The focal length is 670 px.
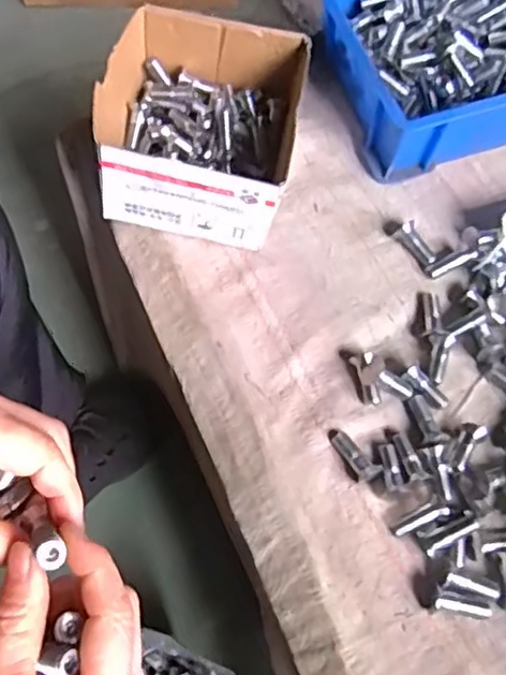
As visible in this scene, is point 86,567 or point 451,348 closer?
point 86,567

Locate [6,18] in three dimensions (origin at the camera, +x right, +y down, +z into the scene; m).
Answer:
(-0.392, -0.501, 1.009)

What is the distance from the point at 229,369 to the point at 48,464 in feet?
0.73

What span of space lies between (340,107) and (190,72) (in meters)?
0.14

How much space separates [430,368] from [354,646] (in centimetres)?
19.4

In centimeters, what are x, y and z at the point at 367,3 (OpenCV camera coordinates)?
(9.1, -28.2, 58.7)

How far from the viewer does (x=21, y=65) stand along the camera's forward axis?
983mm

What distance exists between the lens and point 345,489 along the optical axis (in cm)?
45.7

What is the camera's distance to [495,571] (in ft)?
1.48

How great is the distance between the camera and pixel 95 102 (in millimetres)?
462

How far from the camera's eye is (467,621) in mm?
432

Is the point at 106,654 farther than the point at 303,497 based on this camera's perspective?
No

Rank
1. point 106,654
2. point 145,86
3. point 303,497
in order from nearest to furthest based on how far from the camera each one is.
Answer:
point 106,654 < point 303,497 < point 145,86

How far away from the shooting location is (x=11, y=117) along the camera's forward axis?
3.104ft

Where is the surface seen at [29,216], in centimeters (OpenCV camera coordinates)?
(-30.8, -16.4, 87.7)

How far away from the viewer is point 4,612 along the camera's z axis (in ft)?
0.79

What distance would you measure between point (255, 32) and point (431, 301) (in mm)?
241

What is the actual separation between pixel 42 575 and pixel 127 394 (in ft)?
1.68

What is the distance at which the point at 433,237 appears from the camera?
552mm

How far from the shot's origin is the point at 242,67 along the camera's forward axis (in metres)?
0.53

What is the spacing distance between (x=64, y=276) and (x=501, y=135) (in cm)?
51.0

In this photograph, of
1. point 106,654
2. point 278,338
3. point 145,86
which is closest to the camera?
point 106,654

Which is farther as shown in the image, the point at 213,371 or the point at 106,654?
the point at 213,371
